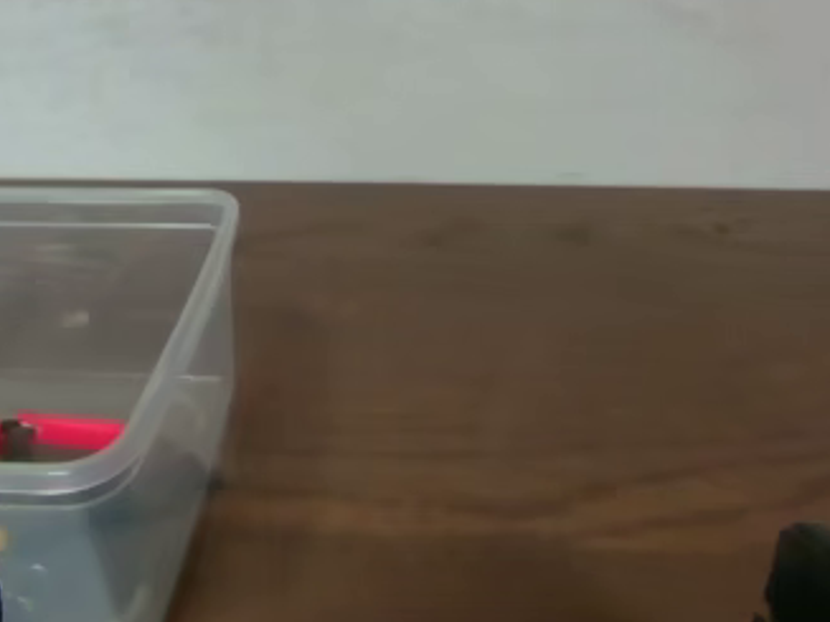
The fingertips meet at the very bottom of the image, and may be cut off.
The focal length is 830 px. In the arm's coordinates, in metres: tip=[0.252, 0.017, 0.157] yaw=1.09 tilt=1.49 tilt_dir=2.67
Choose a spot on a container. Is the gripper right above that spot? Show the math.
Container: pixel (49, 293)
Going straight down, the gripper lands: below the image
Gap right in the image ≈ -0.164 m
Gap up in the image ≈ 0.288 m
Image right, in the arm's axes = (cos(yaw), sin(yaw)) = (cos(1.09), sin(1.09)) = (0.462, 0.887)
Image up, in the arm's axes = (-sin(yaw), cos(yaw)) = (-0.887, 0.462)
Move = gap right × image right + gap up × image up = -0.164 × (0.462, 0.887) + 0.288 × (-0.887, 0.462) = (-0.331, -0.012) m
New position = tip + move = (0.252, 0.017) + (-0.331, -0.012) = (-0.079, 0.005) m
Distance to move = √((-0.331)² + (-0.012)²) = 0.331 m
Lined up (within 0.02 m)? 0.331 ≥ 0.02, so no
